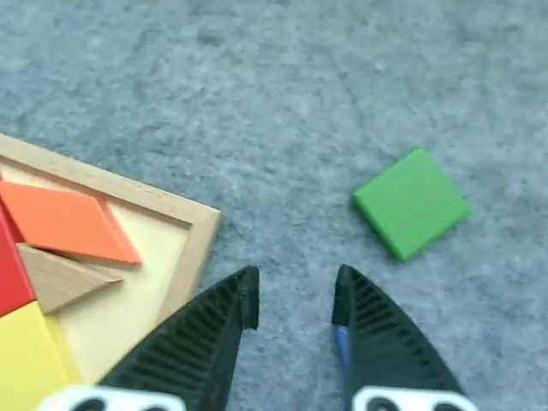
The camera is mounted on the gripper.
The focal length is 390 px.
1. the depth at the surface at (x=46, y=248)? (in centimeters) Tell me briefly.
About 17.2 cm.
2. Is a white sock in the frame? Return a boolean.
false
